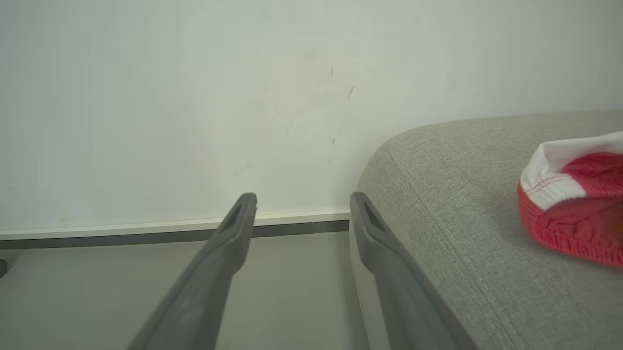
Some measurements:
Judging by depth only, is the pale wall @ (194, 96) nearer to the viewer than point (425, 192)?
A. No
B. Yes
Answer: A
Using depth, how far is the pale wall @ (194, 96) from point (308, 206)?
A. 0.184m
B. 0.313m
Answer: B
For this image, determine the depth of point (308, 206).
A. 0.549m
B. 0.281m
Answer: A
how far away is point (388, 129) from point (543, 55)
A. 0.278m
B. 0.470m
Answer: A
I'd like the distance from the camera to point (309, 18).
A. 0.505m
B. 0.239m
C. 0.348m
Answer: C
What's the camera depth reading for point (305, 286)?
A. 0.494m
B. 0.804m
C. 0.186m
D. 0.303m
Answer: A
